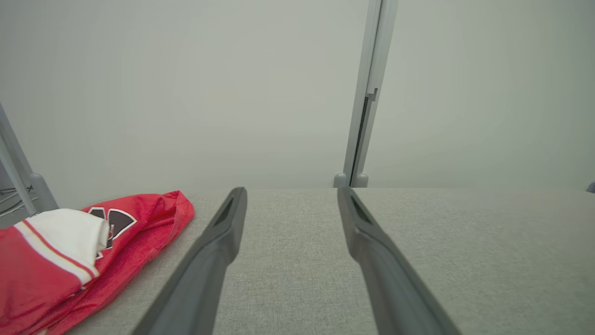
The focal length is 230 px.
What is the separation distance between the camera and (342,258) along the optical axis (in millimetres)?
256

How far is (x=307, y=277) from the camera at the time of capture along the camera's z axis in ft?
0.760

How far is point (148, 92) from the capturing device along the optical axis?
1.919ft

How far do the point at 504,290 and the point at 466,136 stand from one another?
0.638 m

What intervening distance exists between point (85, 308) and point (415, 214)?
399 mm

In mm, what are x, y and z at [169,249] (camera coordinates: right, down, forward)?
(-151, 82, 263)

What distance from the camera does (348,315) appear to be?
0.198 metres

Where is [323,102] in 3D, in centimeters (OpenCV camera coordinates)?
(6.9, -21.5, 63.6)

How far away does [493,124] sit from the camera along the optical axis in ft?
2.290

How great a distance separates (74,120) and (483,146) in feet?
4.045

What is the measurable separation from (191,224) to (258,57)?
1.492 ft

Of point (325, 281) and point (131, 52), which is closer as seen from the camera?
point (325, 281)

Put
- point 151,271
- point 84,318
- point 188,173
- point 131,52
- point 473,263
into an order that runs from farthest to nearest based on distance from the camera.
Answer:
point 188,173, point 131,52, point 473,263, point 151,271, point 84,318

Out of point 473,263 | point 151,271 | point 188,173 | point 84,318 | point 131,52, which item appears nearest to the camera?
point 84,318

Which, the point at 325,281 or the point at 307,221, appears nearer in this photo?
the point at 325,281

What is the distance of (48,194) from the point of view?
69.3 centimetres

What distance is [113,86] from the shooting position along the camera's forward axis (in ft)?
1.869

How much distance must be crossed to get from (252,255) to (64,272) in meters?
0.172

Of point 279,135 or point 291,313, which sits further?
point 279,135

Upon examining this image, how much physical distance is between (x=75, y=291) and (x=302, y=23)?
0.626 metres

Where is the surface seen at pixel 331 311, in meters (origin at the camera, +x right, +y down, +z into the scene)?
(0.029, 0.117, 0.201)

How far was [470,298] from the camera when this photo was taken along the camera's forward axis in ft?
0.702

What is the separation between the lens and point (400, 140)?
70.6cm
